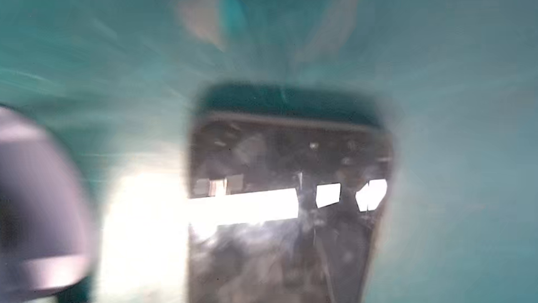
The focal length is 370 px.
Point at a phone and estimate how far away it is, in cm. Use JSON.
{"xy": [282, 270], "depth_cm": 15.0}
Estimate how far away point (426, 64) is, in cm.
11.7
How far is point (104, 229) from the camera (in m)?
0.146
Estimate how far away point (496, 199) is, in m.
0.136
